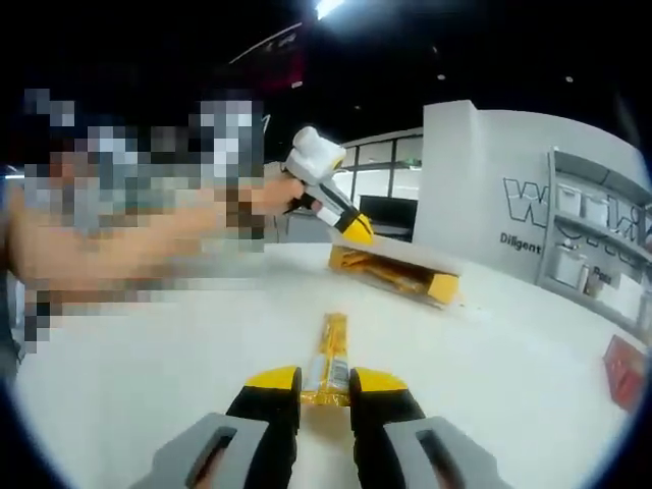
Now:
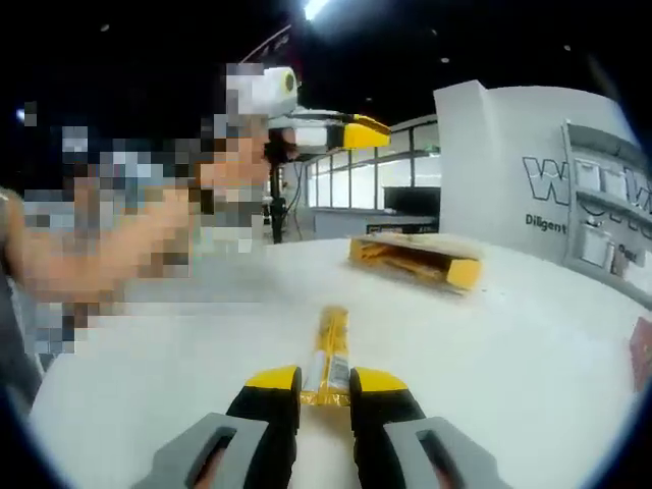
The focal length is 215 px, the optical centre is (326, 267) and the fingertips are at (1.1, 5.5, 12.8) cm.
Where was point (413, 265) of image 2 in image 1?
[392, 276]
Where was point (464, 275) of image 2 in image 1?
[444, 290]
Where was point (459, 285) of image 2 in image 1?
[440, 299]
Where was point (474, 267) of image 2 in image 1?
[454, 282]
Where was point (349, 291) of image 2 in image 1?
[332, 297]
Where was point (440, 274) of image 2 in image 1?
[422, 287]
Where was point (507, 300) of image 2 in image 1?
[486, 315]
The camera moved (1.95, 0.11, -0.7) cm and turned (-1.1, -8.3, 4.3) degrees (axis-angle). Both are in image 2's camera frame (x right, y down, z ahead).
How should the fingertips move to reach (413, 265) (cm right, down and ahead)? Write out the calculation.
Match in image 1: (392, 276)
Lens distortion: too large to triangulate
Depth by eye ≈ 33.7 cm
Right of the camera ≈ 14.4 cm
Down from the camera ≈ -0.3 cm
From the fingertips = (right, down, depth) − fingertips = (14.4, -0.3, 33.7) − (1.1, 5.5, 12.8) = (13.3, -5.8, 20.9) cm
If I closed now, would that point be between the fingertips? no
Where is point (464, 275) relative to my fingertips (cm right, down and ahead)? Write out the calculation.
Match in image 1: (444, 290)
Lens distortion: too large to triangulate
Depth by eye ≈ 26.0 cm
Right of the camera ≈ 19.5 cm
Down from the camera ≈ 1.1 cm
From the fingertips = (right, down, depth) − fingertips = (19.5, 1.1, 26.0) − (1.1, 5.5, 12.8) = (18.4, -4.4, 13.2) cm
If I closed now, would that point be between the fingertips? no
